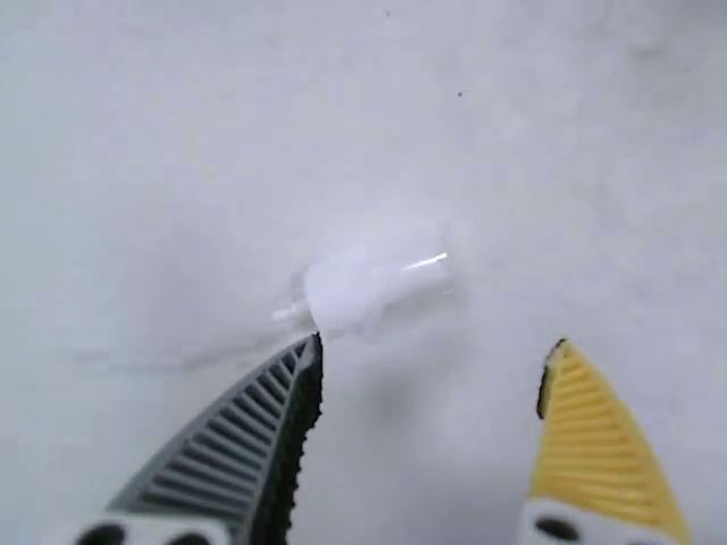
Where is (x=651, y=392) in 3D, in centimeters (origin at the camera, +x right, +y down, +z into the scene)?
(9.0, 3.8, 15.7)

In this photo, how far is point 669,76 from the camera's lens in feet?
0.418

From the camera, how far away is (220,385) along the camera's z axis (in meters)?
0.180

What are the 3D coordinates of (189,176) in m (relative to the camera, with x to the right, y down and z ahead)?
(-0.049, -0.027, 0.154)

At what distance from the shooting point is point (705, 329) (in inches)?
5.80

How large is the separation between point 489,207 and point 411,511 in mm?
116

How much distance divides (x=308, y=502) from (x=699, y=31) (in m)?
0.190

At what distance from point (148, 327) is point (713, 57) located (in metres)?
0.179

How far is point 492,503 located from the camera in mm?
182

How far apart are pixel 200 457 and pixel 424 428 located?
0.100m

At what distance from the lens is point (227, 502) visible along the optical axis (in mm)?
83

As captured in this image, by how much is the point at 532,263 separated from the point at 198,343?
11.0cm

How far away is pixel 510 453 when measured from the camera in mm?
173

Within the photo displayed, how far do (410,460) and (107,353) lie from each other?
0.113 m

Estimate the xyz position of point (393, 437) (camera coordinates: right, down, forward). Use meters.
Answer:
(0.014, 0.058, 0.178)

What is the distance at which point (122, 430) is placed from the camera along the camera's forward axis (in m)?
0.195

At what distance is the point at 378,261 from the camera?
0.155 m

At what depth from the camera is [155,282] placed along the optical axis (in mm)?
168
